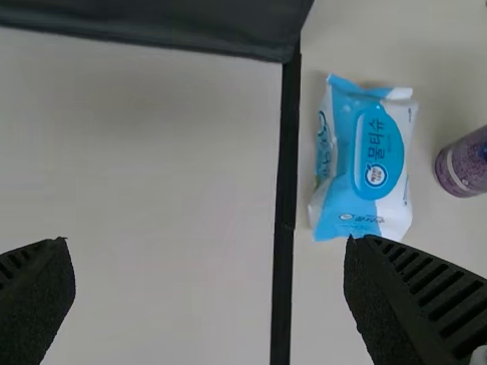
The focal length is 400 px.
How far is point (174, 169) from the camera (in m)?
0.358
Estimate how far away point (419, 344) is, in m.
0.073
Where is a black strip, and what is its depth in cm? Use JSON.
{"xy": [291, 82], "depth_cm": 38.8}
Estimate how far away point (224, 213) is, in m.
0.357
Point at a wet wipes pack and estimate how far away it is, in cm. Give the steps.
Location: (360, 200)
Edges: (317, 157), (405, 161)
Span in pixels = √((405 − 317)² + (161 − 157)²) = 88 px
True span ≈ 7.6 cm
Distance from the camera = focal length × true span ÷ span in pixels = 400 × 7.6 ÷ 88 = 34.5 cm
